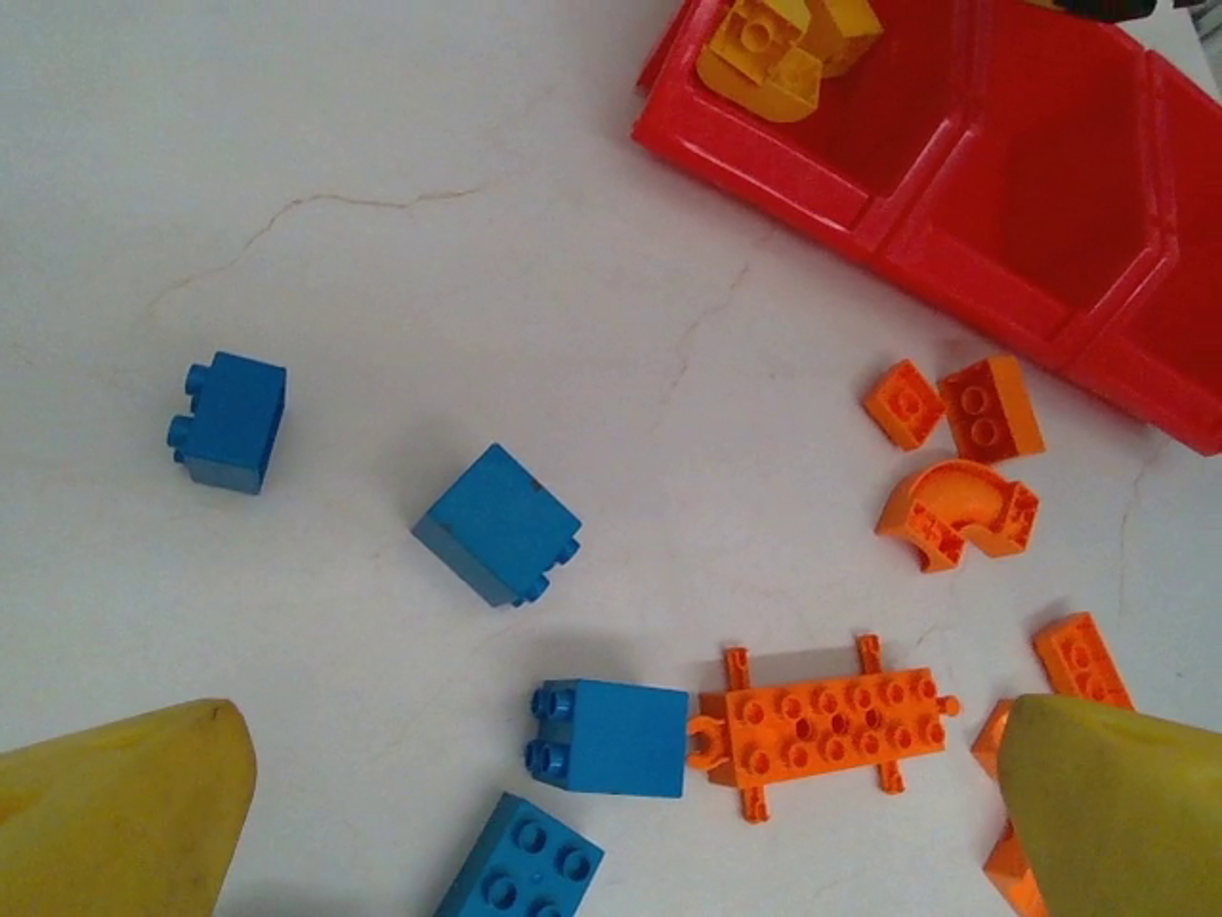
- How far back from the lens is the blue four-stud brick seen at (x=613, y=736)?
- about 0.223 metres
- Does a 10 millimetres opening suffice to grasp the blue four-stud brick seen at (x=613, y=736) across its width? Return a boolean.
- false
